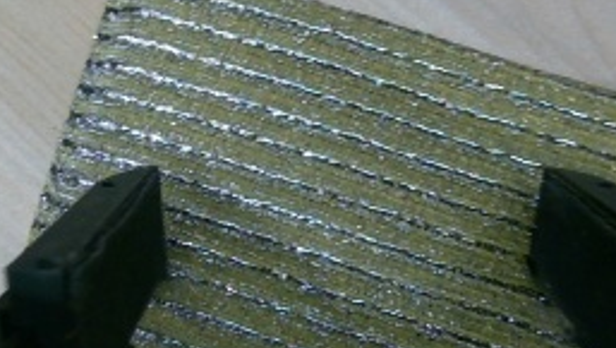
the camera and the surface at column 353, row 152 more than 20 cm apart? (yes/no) No.
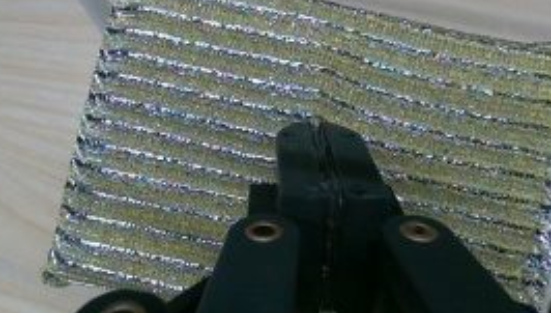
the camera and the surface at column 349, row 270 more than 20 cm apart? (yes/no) No.
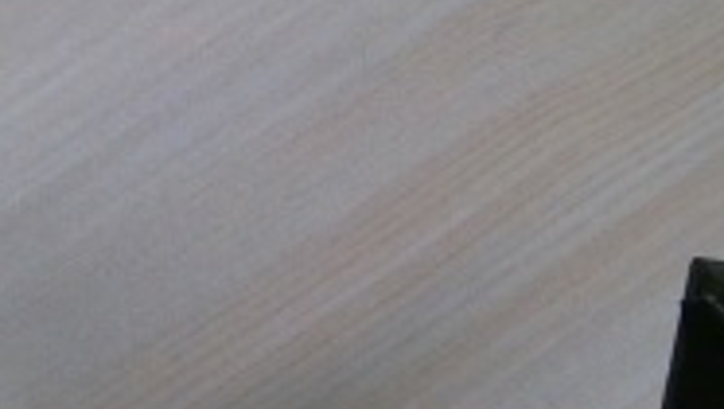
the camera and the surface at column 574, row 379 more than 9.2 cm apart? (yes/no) Yes.
